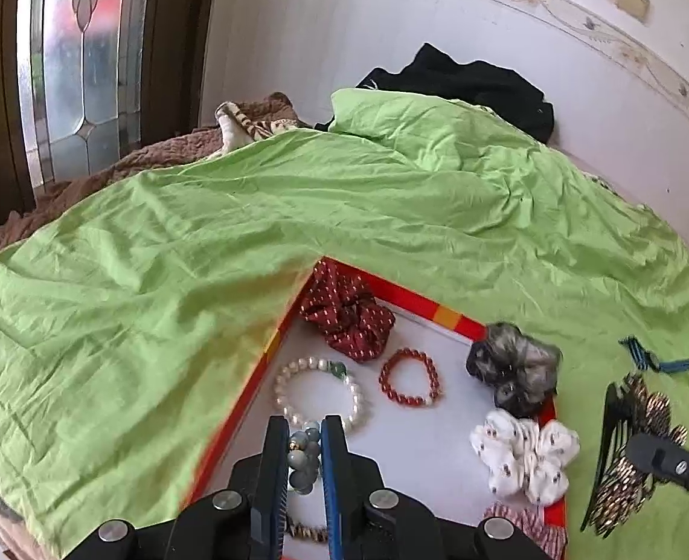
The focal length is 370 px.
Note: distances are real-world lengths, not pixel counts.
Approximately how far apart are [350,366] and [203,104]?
1.07 meters

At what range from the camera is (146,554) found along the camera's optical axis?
2.10 inches

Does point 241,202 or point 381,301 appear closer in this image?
point 381,301

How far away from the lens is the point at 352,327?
0.30 metres

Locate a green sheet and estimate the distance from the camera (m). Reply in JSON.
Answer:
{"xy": [115, 302], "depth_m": 0.266}

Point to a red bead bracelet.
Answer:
(409, 377)

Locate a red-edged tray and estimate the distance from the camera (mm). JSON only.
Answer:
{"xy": [436, 313], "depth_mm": 367}

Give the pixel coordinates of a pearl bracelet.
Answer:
(318,389)

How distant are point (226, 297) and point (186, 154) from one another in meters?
0.39

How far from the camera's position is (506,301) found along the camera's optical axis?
1.537ft

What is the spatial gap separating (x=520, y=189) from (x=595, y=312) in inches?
9.84

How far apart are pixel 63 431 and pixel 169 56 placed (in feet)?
3.37

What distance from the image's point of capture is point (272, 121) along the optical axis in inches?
27.16

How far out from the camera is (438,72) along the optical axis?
702 millimetres

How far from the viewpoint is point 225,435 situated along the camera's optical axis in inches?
8.13

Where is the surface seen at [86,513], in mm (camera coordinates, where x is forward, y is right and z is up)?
(148, -153, -135)

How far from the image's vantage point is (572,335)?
45.8 centimetres

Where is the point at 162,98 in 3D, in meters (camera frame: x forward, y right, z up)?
(0.888, -0.501, 0.544)

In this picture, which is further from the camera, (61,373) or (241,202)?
(241,202)

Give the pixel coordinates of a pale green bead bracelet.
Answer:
[302, 459]

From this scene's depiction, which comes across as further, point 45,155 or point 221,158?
point 45,155

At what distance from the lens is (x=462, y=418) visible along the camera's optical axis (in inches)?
11.49
